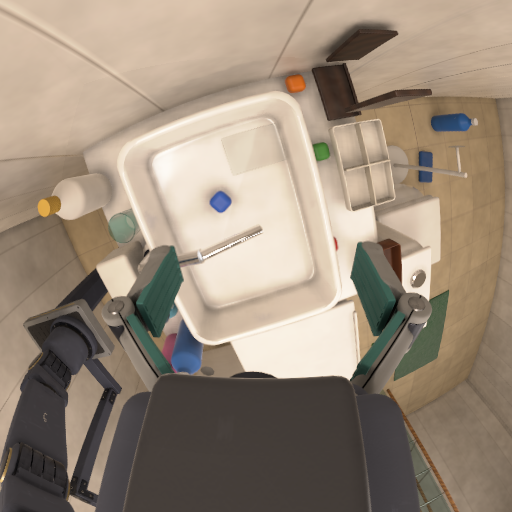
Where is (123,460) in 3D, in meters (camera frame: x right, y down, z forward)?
(-0.028, 0.044, 0.037)

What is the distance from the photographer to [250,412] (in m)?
0.030

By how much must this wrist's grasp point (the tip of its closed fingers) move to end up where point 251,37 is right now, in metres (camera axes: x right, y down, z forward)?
(-0.011, -0.299, 0.120)

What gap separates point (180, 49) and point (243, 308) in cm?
56.7

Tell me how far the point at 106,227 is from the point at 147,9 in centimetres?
148.6

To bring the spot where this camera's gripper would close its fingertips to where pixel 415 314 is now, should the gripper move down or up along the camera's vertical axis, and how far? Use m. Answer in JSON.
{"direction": "down", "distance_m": 0.020}

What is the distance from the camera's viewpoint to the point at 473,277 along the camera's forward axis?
72.61 inches

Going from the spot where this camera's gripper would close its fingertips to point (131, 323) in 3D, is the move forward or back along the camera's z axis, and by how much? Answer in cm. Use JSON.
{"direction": "back", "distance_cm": 4.9}

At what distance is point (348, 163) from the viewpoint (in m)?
0.535

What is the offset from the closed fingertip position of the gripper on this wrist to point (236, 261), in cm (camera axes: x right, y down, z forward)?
(-5.3, 1.1, 48.4)

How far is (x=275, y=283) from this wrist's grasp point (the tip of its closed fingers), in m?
0.524

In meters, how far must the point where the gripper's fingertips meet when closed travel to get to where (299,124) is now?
0.374

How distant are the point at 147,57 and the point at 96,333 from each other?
22.10 inches

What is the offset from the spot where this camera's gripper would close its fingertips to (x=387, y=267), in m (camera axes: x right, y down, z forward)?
(0.055, 0.003, -0.030)

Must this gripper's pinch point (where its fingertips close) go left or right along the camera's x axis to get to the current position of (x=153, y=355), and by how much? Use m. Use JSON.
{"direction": "left", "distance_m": 0.040}

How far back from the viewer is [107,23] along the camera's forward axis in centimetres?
12.7

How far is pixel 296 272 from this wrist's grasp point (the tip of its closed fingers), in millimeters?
523

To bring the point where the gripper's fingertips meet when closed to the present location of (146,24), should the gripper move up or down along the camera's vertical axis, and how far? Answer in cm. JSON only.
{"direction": "up", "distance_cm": 22.4}

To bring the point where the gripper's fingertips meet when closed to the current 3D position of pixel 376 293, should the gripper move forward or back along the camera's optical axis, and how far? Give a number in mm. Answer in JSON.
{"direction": "back", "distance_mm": 35}

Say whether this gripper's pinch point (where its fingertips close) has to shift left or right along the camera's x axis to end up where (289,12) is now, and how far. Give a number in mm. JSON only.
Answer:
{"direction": "right", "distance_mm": 34}
